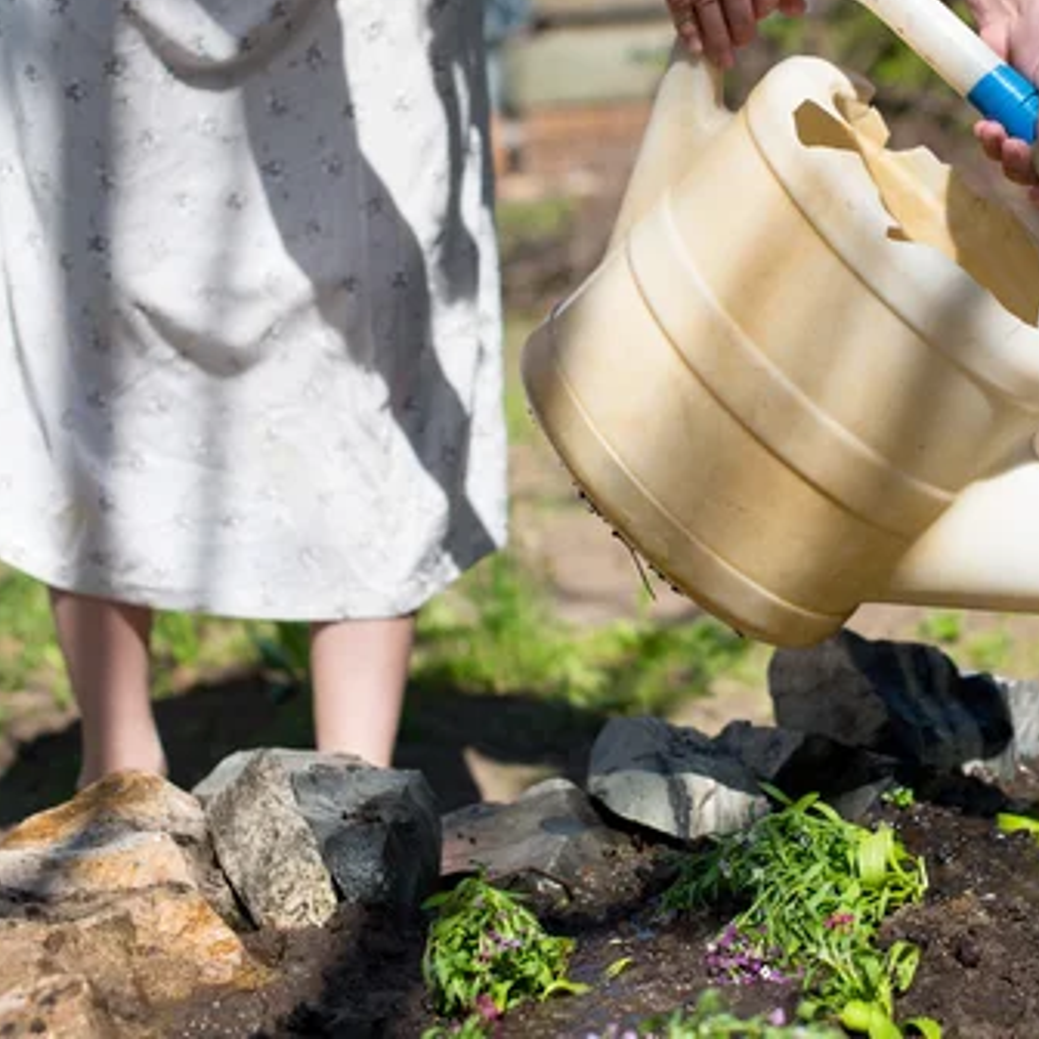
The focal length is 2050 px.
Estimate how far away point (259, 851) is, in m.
1.77
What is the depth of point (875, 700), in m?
2.19
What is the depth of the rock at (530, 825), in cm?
197.4
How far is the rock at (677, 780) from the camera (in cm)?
195.3
